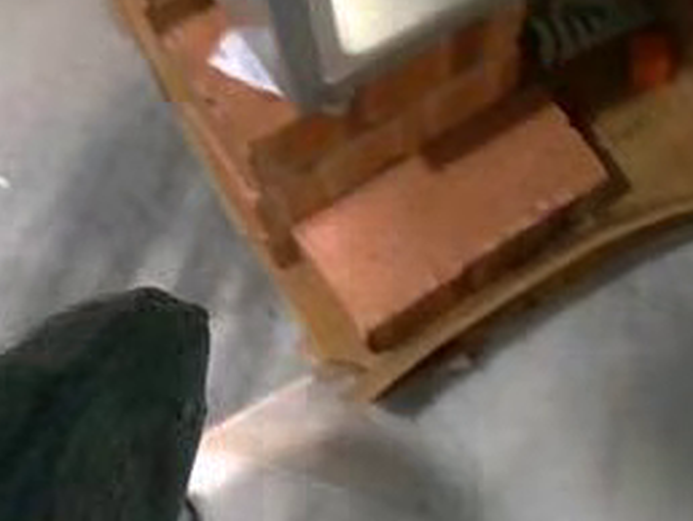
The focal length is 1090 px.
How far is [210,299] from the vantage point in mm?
779

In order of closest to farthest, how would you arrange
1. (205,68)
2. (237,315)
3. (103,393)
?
(103,393), (205,68), (237,315)

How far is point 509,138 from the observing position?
726mm

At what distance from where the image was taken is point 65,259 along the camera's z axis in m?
0.803

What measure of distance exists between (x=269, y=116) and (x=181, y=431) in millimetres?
540

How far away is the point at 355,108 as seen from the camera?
647mm

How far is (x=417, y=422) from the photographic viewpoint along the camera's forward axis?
0.732m

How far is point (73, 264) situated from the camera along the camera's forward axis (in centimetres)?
80.0

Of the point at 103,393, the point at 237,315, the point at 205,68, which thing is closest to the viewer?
the point at 103,393

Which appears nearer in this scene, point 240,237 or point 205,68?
point 205,68

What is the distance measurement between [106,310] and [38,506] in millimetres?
25

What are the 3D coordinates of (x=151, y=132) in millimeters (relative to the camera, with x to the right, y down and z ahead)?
(-142, -95, 832)

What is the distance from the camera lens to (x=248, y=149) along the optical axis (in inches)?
24.77

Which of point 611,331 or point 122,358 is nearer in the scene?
point 122,358

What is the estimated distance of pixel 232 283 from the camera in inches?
30.70

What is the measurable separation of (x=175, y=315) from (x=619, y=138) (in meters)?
0.701

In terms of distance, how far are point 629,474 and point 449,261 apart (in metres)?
0.186

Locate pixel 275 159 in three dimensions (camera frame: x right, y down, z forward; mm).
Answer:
(-41, -60, 655)

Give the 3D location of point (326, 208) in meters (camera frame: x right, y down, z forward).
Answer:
(-0.012, -0.035, 0.727)

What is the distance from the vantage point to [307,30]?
1.691 ft

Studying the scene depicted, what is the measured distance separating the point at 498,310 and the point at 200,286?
0.691 feet

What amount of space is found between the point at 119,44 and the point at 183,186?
140mm
